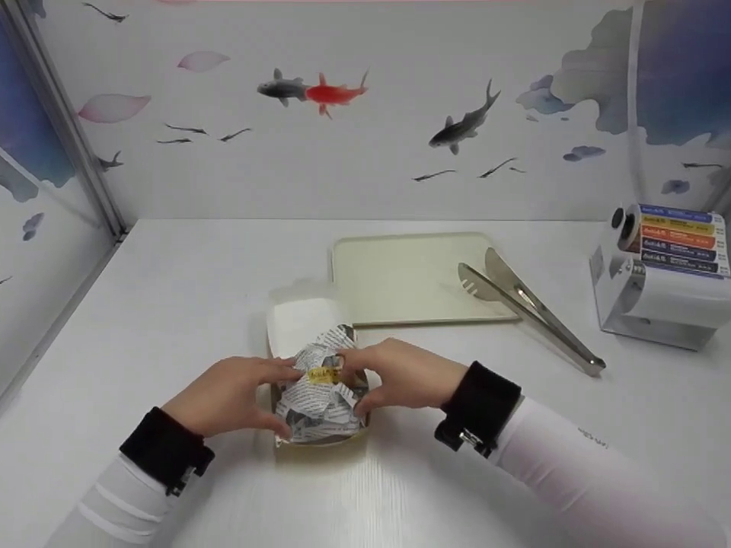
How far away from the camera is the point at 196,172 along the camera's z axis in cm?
79.3

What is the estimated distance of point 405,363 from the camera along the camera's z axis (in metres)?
0.441

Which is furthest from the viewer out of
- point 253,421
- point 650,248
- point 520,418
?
point 650,248

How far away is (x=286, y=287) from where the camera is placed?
635 mm

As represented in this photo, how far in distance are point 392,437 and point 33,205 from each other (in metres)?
0.700

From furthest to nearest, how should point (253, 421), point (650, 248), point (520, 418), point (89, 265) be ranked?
point (89, 265) → point (650, 248) → point (253, 421) → point (520, 418)

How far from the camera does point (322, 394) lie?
47.4 centimetres

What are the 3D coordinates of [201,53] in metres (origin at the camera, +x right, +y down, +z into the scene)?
(-0.272, -0.368, 0.643)

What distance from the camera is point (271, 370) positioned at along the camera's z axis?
463 millimetres

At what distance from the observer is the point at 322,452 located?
19.63 inches

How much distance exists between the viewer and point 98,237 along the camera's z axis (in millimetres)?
810

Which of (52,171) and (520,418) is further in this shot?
(52,171)

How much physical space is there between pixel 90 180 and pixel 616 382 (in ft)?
3.175

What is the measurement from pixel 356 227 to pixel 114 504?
0.629m

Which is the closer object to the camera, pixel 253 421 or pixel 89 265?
pixel 253 421

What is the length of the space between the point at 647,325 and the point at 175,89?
33.76 inches

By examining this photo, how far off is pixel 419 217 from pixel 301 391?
0.502 metres

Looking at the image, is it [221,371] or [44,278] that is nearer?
[221,371]

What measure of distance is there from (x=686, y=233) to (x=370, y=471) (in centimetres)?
55.4

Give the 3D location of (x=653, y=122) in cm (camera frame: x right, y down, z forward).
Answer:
(47.6, -25.4, 74.9)

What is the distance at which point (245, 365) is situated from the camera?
0.451 meters

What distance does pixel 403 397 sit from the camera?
0.444 meters

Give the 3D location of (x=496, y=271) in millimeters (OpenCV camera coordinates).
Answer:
(218, -5, 722)
